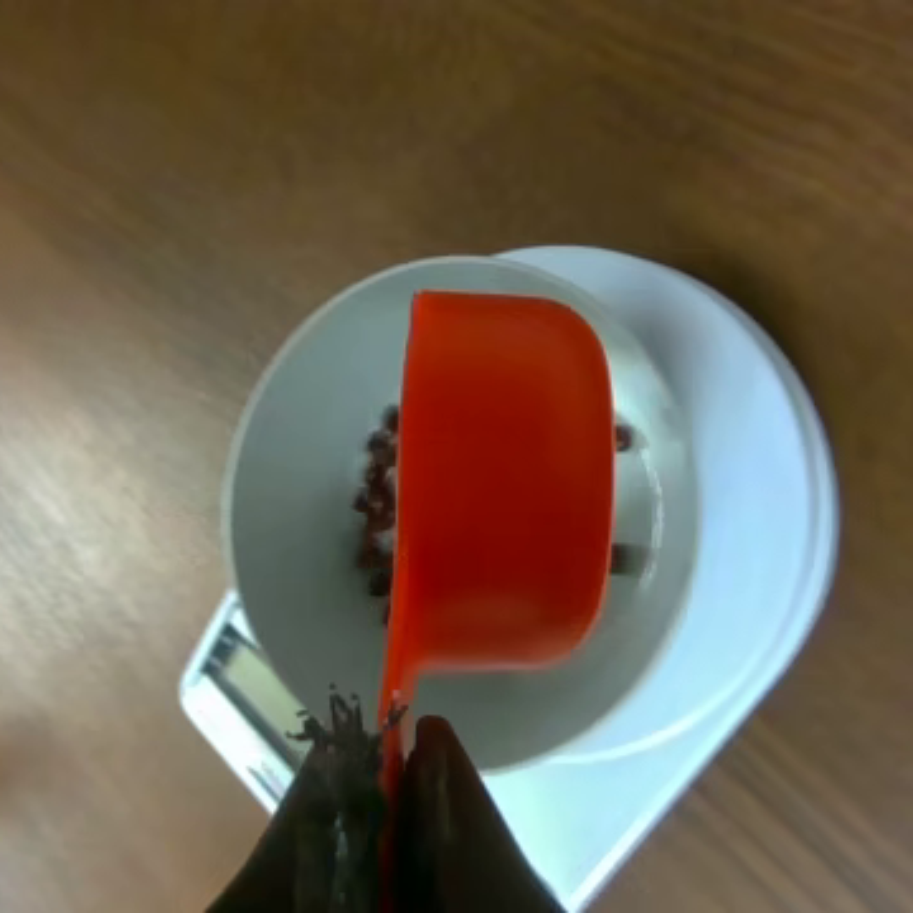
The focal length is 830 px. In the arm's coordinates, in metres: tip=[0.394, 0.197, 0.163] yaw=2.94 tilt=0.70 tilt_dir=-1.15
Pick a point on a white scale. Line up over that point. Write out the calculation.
White scale: at (587, 802)
Spot straight below the gripper: (602, 658)
Offset right in the image ≈ -0.016 m
Offset up in the image ≈ -0.046 m
Image right, in the arm's axes = (cos(yaw), sin(yaw)) = (cos(2.94), sin(2.94)) = (-0.980, 0.200)
Image up, in the arm's axes = (-sin(yaw), cos(yaw)) = (-0.200, -0.980)
Move = offset right × image right + offset up × image up = -0.016 × (-0.980, 0.200) + (-0.046) × (-0.200, -0.980) = (0.025, 0.042) m
Goal = tip + move = (0.394, 0.197) + (0.025, 0.042) = (0.419, 0.239) m
Length of the move = √(0.025² + 0.042²) = 0.049 m
Lined up before moving (within 0.02 m)? 0.049 ≥ 0.02, so no
